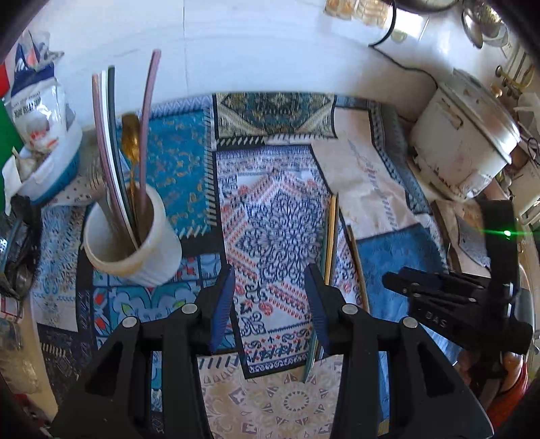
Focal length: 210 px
The depth of the table at pixel (270, 209) is twenty-eight centimetres.
The camera's distance to the gold spoon at pixel (130, 138) comes out to fourteen centimetres.
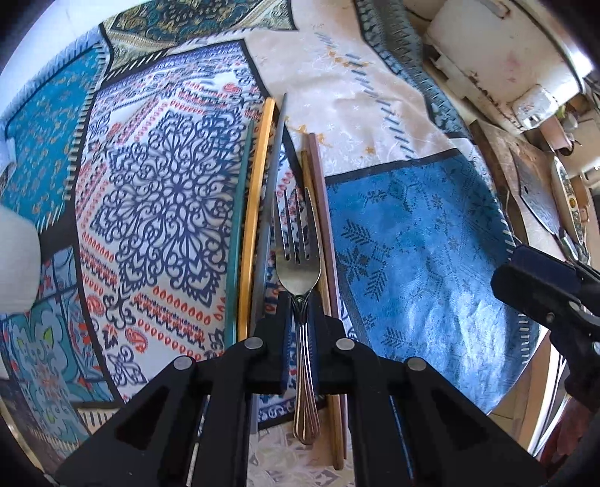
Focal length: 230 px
The depth of the point at (383, 215) is fifteen centimetres.
The camera's distance to the steel fork at pixel (298, 259) comes out to thirteen centimetres.
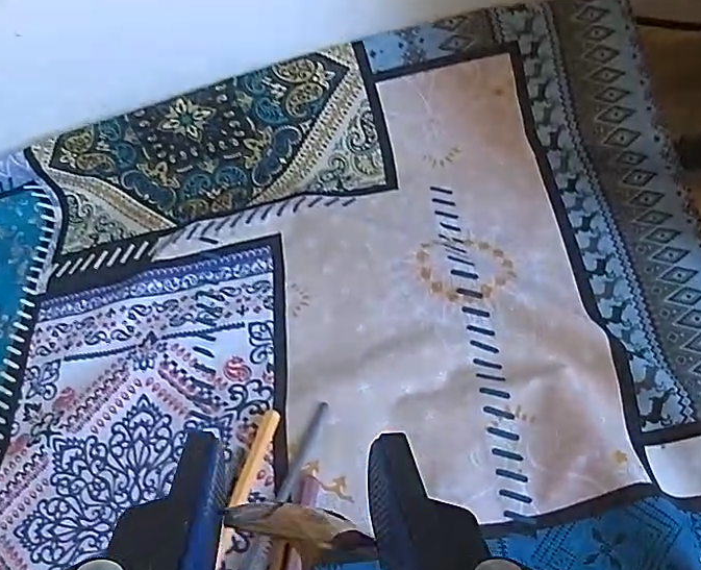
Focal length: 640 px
The depth of the point at (198, 298) is thirty-seven centimetres.
The camera's distance to the cloth-covered tabletop at pixel (464, 274) comes out to thirty-three centimetres.
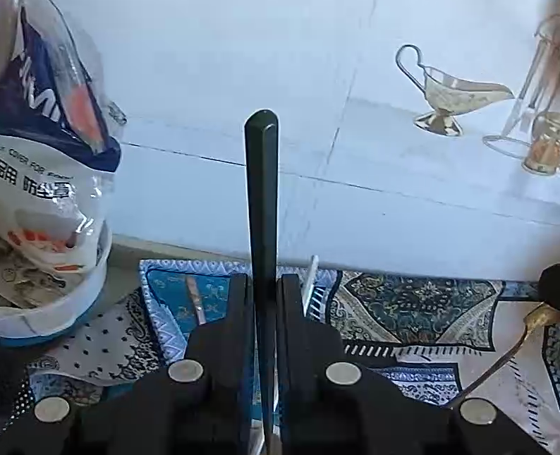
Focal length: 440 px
The depth of the point at (398, 36) is thirty-four centimetres.
The camera's distance to the plastic bag at pixel (47, 200) comes out to thirty-two centimetres.
